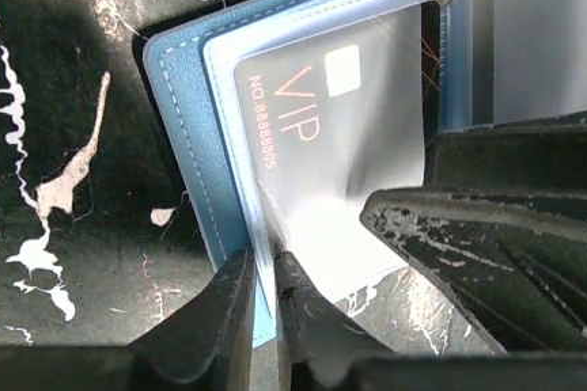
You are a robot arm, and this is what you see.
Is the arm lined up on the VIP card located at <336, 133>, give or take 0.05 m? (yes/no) yes
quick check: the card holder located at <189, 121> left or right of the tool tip left
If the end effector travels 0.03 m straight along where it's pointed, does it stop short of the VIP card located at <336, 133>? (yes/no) no
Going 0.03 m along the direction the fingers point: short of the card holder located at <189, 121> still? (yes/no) no
